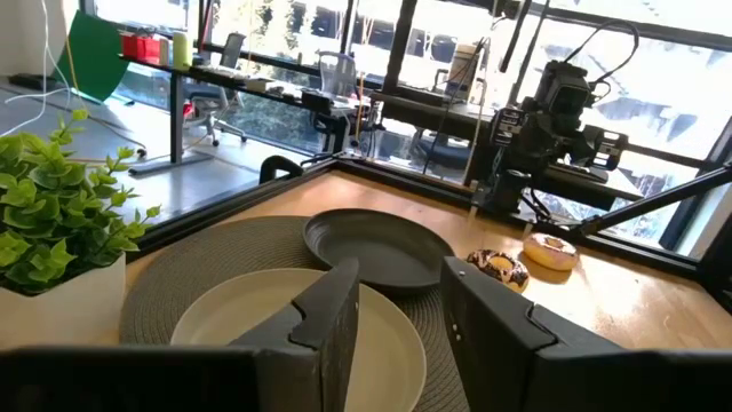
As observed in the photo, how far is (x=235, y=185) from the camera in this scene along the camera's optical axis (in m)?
2.99

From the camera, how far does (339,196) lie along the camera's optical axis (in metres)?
0.68

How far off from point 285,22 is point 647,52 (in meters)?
3.10

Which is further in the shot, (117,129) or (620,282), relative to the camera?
(117,129)

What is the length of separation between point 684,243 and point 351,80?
3.19 m

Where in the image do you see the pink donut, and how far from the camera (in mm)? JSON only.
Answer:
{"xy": [553, 248], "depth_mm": 574}

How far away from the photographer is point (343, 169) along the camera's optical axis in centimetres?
82.6

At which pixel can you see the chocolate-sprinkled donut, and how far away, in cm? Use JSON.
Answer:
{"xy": [496, 266], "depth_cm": 48.8}

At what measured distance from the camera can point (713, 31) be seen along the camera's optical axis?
9.085 ft

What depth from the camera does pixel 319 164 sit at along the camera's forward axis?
773mm

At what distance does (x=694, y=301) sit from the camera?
586 mm

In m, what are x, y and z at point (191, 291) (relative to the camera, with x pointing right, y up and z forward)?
(-0.169, -0.077, 0.349)

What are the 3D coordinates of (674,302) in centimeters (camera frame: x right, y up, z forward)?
(47.1, -14.3, 56.5)

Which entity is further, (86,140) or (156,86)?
(156,86)

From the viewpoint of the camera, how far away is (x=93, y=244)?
238 millimetres

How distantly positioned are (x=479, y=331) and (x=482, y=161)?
96.9 cm

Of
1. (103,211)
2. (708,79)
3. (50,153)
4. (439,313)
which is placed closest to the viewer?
(50,153)

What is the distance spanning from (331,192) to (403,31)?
0.70 m

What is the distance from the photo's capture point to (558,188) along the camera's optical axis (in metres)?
0.99
